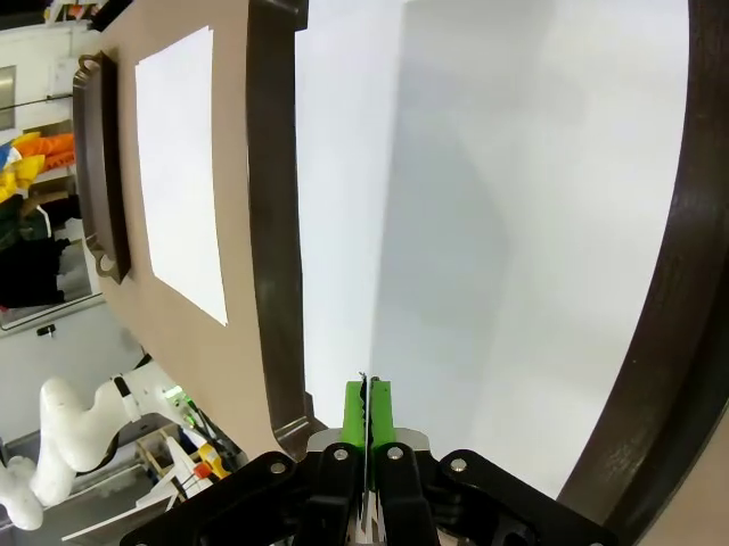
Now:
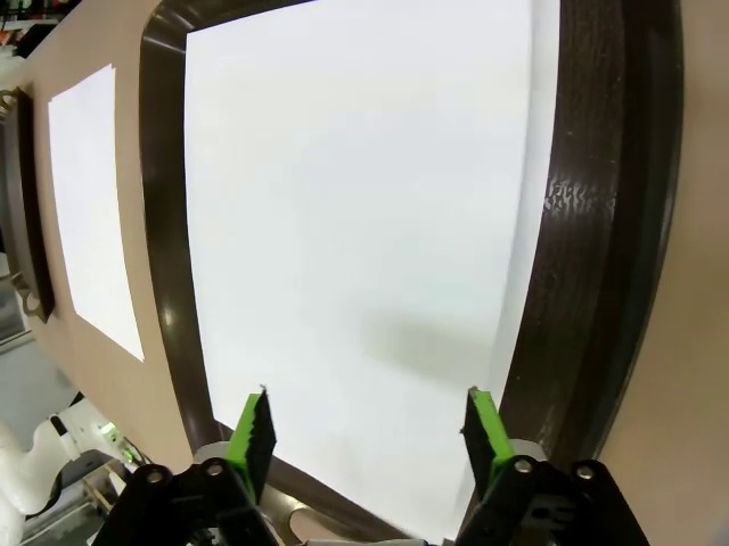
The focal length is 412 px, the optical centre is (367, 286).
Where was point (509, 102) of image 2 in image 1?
[644, 85]
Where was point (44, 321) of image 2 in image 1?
[119, 282]
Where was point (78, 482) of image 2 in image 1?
[131, 444]
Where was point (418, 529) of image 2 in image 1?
hidden
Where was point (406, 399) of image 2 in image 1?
[515, 378]
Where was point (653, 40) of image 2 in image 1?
out of view
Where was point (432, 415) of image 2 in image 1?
[540, 396]
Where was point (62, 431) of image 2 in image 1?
[124, 392]
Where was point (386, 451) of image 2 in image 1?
[485, 431]
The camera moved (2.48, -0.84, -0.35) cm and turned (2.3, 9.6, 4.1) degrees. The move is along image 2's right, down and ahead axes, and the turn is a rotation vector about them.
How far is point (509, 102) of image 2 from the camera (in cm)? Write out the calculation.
In image 1: (644, 85)
Lens distortion: too large to triangulate
Estimated depth ≈ 14.0 cm
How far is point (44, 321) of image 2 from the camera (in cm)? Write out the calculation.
In image 1: (119, 282)
Lens distortion: too large to triangulate
Estimated depth ≈ 53.6 cm
